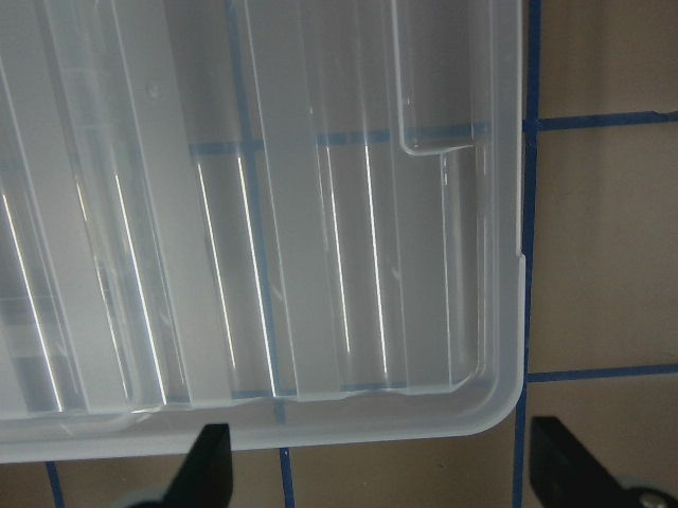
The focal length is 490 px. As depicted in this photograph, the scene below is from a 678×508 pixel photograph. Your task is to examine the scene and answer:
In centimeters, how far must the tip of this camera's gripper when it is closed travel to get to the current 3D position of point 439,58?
28.6

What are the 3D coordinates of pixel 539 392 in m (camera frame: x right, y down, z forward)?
(0.194, 0.135, 0.481)

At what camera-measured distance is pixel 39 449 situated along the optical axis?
0.29 m

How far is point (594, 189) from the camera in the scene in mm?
425

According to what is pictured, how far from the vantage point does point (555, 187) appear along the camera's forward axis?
42.5cm

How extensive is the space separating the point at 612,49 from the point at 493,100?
24.4 cm

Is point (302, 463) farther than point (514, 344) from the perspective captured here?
Yes

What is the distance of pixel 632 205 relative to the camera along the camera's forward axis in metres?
0.43

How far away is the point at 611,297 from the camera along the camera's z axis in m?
0.45

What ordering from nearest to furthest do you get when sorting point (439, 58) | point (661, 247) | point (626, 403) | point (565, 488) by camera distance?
point (565, 488) → point (439, 58) → point (661, 247) → point (626, 403)

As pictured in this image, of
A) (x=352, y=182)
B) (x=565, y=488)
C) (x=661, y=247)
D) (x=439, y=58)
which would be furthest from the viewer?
(x=661, y=247)

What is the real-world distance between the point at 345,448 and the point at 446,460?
0.10 metres

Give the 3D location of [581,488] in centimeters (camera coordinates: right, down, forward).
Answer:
(5.6, 5.5, 11.4)

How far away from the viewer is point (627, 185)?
42.4cm

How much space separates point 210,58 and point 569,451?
36.0cm

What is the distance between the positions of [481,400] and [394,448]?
10.23 inches

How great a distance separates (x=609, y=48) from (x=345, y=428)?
14.11 inches

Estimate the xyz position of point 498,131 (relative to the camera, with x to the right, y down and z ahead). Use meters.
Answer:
(0.073, -0.057, 0.230)

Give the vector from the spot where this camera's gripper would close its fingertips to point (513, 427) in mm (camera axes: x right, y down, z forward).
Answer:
(160, 115, 331)

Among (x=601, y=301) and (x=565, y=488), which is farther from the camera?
(x=601, y=301)

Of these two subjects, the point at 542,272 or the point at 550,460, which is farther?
the point at 542,272

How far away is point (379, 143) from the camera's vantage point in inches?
15.52

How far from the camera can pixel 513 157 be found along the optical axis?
231mm

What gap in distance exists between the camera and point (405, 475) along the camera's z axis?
0.51 metres

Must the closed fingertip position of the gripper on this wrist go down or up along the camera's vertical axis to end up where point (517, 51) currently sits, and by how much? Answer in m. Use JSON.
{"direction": "up", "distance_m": 0.147}

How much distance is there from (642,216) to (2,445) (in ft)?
1.67

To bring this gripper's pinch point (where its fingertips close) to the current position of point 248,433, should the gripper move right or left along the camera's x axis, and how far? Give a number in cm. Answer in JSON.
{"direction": "left", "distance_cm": 6.6}
